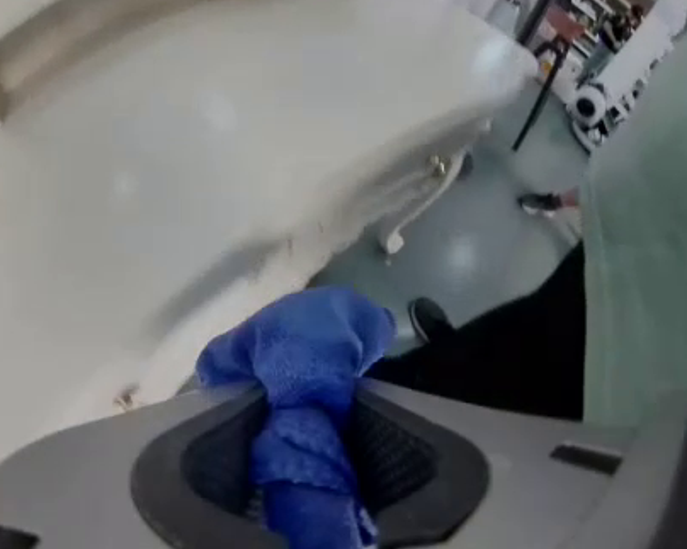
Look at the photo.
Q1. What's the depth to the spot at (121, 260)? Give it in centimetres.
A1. About 11.5 centimetres

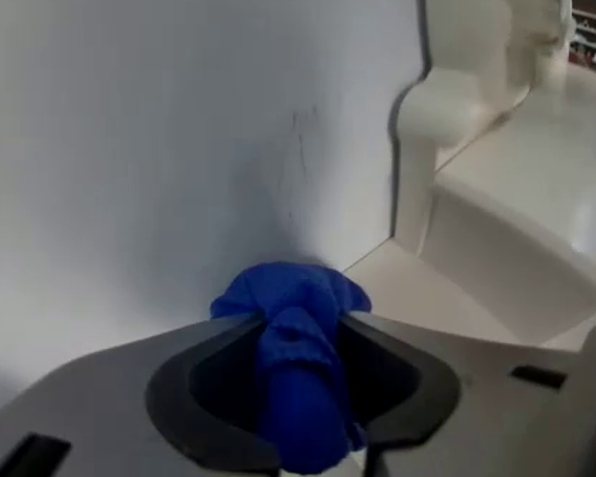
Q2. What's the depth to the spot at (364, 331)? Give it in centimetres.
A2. About 7.9 centimetres

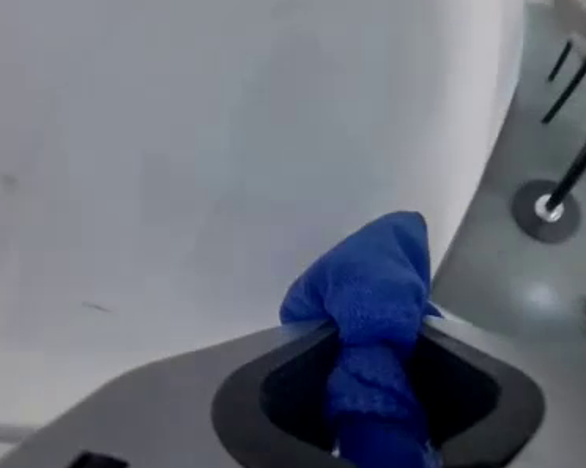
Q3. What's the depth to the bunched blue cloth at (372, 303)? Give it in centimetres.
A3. About 9.2 centimetres

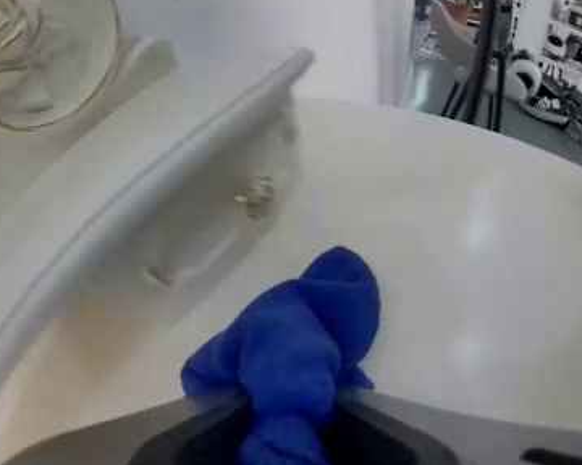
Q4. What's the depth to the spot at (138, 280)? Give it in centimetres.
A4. About 10.4 centimetres

